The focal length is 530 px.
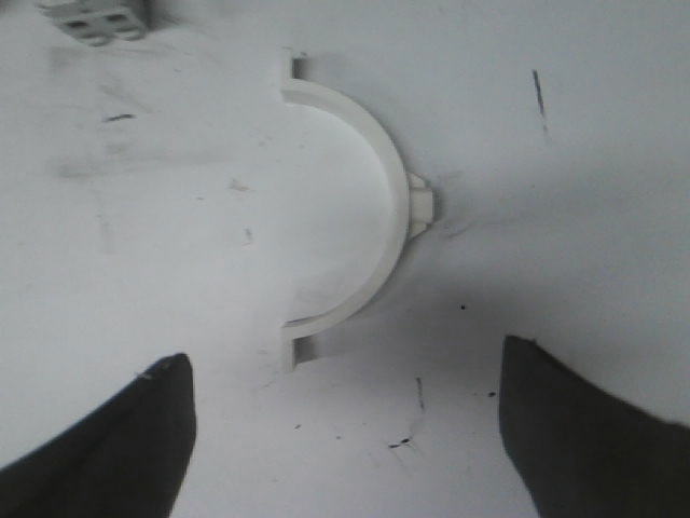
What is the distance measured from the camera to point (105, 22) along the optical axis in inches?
9.84

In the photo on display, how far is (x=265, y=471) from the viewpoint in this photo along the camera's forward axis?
261 millimetres

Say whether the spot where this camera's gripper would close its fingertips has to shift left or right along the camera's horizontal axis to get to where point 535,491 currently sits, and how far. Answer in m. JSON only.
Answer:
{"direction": "right", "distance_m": 0.034}

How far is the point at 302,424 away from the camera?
10.36 inches

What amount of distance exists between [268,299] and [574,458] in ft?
0.637

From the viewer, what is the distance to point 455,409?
26.6cm

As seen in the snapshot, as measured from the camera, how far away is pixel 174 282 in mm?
264

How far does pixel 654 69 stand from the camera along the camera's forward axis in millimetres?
279

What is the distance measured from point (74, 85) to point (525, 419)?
26.1 centimetres

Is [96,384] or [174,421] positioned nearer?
[174,421]

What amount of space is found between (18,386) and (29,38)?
17.2cm

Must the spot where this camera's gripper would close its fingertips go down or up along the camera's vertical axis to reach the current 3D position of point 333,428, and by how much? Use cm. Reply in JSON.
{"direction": "down", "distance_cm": 5.8}

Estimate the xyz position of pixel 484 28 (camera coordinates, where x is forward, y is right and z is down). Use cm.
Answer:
(27.7, 7.4, -11.3)

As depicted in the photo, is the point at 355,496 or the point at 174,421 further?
the point at 355,496

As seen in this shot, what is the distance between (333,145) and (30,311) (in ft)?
0.556

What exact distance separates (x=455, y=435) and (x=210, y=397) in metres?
0.123

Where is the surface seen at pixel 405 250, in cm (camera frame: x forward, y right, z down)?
(26.9, 3.3, 0.2)

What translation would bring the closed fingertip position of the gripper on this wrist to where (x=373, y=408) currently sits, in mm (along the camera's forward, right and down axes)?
(148, 13, 49)

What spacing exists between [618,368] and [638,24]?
0.179m

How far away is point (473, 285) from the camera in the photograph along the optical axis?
270 mm

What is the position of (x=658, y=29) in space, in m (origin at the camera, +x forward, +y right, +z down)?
(0.281, 0.166, -0.114)

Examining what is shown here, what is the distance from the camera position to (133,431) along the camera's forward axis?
0.086 metres

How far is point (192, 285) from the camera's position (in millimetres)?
265

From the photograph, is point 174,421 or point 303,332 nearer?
point 174,421

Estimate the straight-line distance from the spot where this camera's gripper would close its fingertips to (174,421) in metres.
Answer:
0.038
